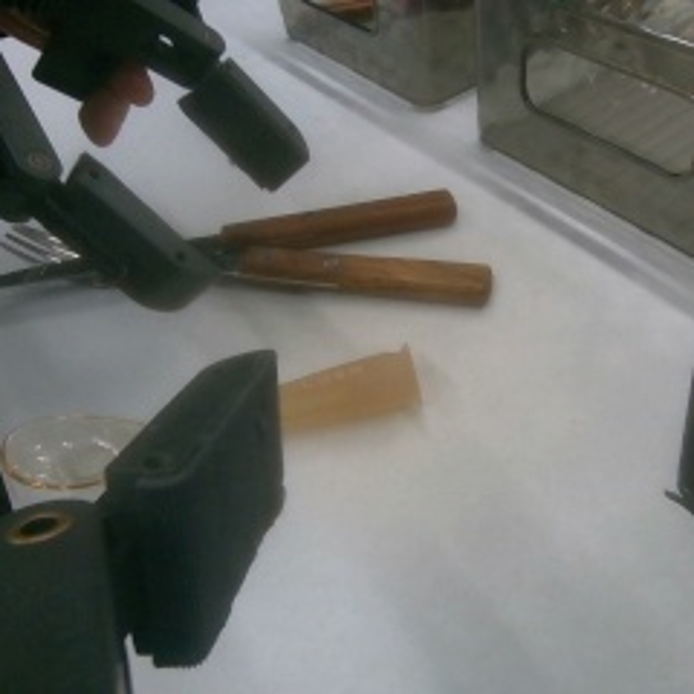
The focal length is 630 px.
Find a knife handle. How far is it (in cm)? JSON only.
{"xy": [400, 279], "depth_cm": 23.3}
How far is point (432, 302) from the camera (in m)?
0.239
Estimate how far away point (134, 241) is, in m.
0.153
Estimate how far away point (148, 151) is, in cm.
32.8
